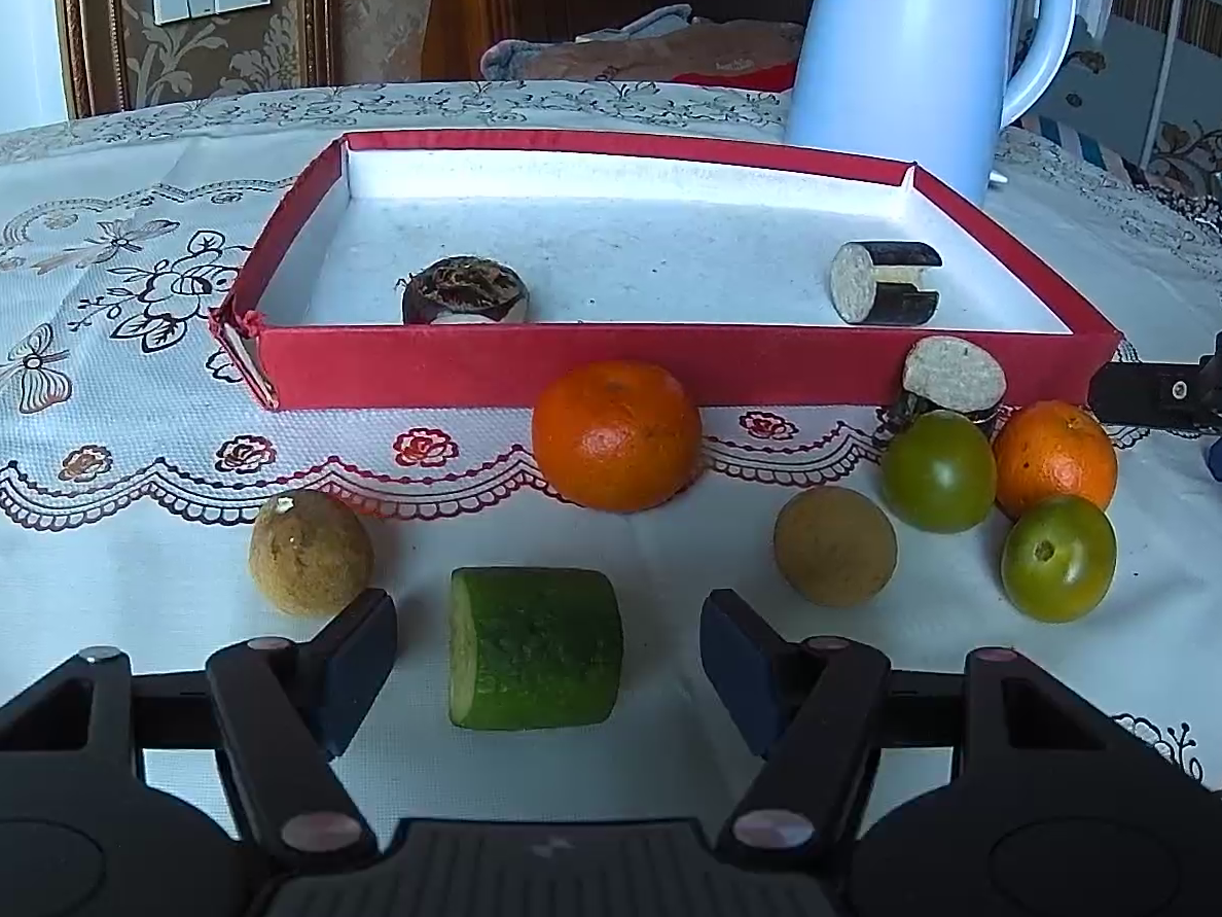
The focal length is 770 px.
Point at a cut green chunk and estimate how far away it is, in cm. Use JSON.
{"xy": [536, 646], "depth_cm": 13.5}
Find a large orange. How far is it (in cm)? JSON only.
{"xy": [617, 434], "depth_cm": 18.8}
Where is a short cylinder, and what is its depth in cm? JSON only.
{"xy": [885, 281], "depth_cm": 26.9}
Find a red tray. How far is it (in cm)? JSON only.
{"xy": [788, 365], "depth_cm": 23.1}
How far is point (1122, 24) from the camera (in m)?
2.35
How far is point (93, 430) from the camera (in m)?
0.21
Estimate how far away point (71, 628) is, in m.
0.15
